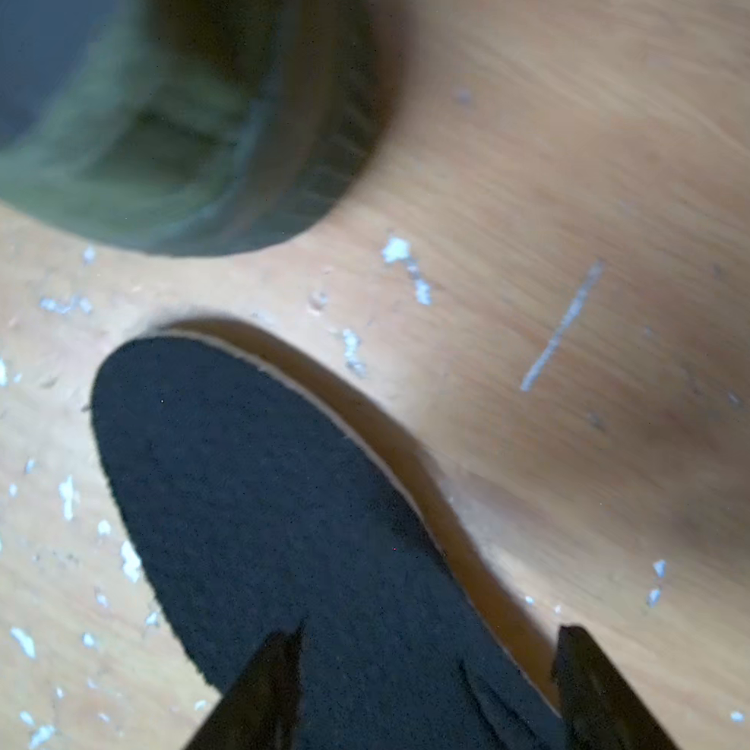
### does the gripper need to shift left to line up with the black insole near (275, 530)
yes

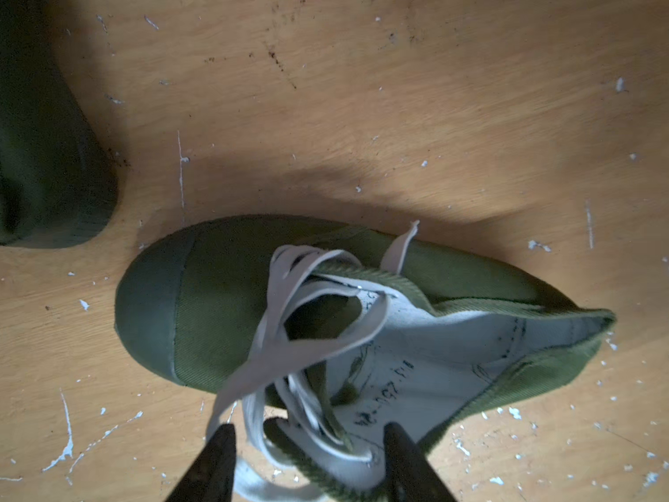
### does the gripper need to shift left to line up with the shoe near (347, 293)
no

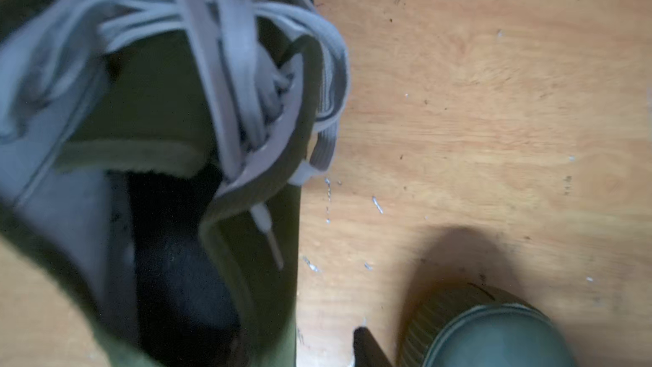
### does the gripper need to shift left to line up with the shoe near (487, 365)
no

